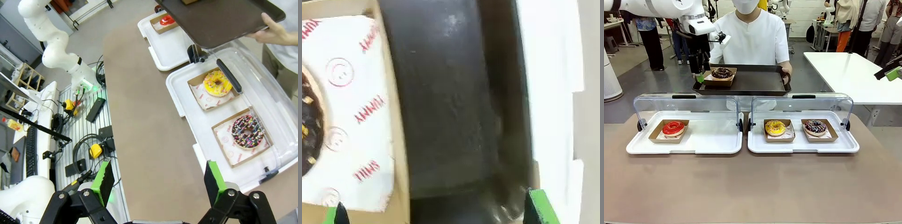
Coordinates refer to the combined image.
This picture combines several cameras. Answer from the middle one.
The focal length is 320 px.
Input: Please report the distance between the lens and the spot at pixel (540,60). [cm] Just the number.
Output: 41.4
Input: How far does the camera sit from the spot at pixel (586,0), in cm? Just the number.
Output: 40.0
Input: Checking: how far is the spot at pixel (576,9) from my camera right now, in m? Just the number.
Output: 0.399
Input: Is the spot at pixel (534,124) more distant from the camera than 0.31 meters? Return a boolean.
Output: True
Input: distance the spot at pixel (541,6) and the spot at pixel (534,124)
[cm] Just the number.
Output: 15.5
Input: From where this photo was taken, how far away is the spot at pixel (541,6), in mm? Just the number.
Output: 394
